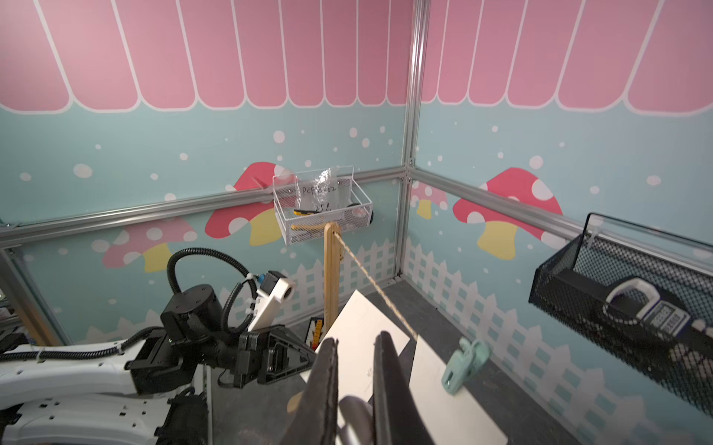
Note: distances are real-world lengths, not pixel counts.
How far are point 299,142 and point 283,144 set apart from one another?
4.6 cm

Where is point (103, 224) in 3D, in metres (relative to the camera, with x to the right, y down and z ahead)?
(-0.535, 0.018, 0.539)

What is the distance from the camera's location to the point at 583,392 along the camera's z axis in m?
0.561

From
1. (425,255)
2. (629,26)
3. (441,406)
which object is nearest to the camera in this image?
(441,406)

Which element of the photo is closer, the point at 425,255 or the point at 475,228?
the point at 475,228

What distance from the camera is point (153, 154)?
55.8 centimetres

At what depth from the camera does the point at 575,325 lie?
399mm

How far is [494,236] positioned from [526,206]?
0.424 ft

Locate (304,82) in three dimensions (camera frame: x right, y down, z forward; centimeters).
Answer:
(-12.4, -33.1, 66.2)

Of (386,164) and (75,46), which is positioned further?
(386,164)

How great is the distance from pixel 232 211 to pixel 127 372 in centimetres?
38.4

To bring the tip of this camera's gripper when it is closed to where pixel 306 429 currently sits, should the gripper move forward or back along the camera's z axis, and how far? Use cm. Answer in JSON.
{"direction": "back", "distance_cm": 3.5}

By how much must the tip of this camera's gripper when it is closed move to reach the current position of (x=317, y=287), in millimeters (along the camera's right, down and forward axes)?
(-123, 194, 820)

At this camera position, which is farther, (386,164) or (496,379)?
(386,164)

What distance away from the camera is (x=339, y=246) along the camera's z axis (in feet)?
1.444

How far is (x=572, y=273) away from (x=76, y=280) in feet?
3.420

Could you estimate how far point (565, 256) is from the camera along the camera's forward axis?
0.460m

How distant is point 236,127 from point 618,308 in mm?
797

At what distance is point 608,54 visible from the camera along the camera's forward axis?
0.441m

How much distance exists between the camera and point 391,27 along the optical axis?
2.382 ft

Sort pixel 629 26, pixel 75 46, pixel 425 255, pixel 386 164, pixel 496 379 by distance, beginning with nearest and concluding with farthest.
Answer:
pixel 629 26 < pixel 75 46 < pixel 496 379 < pixel 386 164 < pixel 425 255

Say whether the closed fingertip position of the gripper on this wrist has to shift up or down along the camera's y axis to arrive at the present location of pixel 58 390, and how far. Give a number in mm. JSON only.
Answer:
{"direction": "down", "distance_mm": 187}

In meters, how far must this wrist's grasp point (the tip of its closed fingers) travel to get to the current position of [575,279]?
0.538

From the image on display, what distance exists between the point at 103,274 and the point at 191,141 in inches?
14.23

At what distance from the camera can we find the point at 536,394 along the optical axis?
65.5 centimetres

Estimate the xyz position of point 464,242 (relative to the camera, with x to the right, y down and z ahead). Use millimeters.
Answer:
(353, 78, 774)

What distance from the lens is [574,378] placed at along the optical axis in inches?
22.58
